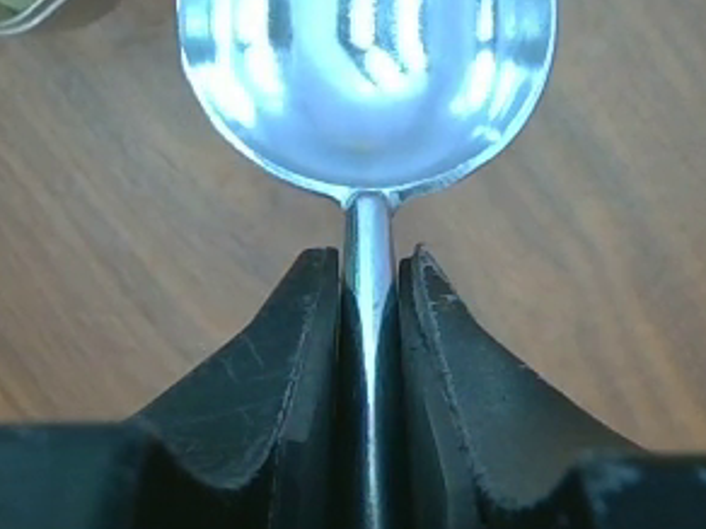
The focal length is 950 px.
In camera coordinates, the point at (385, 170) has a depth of 13.3 cm.
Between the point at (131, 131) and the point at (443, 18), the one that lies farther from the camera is the point at (131, 131).
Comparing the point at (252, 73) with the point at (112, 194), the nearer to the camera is the point at (252, 73).
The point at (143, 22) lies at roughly 32.1 cm from the camera.
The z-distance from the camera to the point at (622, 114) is 32.0 cm.
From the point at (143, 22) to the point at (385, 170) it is 21.4 cm.
